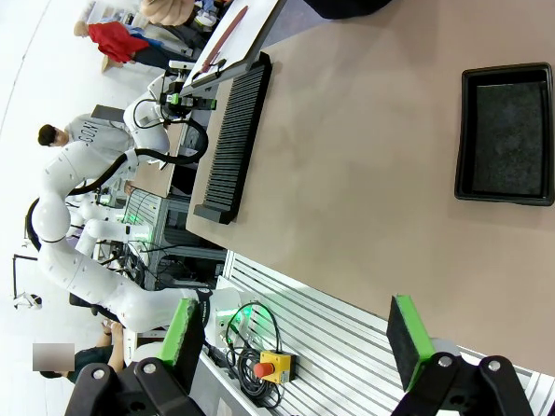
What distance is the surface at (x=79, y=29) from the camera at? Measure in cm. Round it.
Somewhere near 251 cm.

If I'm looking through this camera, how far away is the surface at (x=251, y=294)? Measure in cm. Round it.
102 cm, roughly.

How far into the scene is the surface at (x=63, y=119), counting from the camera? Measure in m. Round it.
Maybe 3.93 m.

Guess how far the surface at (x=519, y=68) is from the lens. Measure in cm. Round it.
Depth: 34 cm.

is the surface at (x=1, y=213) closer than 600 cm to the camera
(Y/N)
Y

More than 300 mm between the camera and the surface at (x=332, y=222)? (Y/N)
Y

